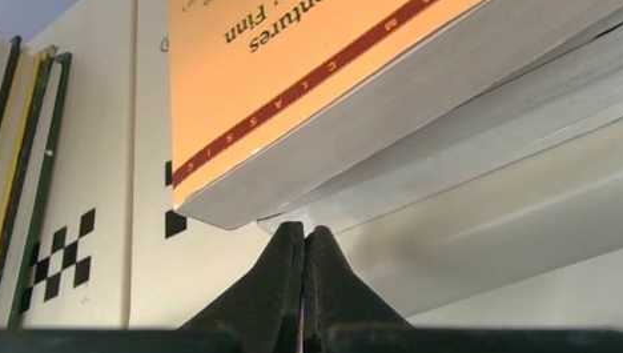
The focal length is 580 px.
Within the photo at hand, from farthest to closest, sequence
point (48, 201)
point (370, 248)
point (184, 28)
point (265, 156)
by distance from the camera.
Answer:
point (48, 201), point (370, 248), point (184, 28), point (265, 156)

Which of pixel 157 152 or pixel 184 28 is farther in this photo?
pixel 157 152

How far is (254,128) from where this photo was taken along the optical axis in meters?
0.11

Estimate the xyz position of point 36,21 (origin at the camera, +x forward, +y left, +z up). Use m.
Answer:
(0.639, 0.307, 0.173)

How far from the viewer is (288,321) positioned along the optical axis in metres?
0.08

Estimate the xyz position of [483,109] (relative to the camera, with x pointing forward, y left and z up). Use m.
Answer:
(0.126, -0.038, 0.015)

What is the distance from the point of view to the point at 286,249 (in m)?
0.12

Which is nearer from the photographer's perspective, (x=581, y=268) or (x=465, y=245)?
(x=465, y=245)

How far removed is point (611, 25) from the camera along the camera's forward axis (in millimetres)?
106

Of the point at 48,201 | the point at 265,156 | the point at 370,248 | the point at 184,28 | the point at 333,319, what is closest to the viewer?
the point at 333,319

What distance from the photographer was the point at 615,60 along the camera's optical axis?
0.12 metres

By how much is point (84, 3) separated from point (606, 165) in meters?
0.32

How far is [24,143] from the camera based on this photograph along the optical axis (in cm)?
30.7

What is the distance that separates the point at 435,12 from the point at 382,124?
24 mm

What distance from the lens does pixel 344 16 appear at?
105 millimetres

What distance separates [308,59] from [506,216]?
7.4cm

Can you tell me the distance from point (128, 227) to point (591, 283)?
0.25m

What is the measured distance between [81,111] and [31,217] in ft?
0.21

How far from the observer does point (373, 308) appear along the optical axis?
0.297ft

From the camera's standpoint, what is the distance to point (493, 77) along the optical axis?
0.336 feet

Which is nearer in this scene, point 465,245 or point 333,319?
point 333,319

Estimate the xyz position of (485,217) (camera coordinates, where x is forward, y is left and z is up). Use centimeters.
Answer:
(15.2, -4.6, -1.1)

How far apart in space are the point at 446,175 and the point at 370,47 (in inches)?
2.47
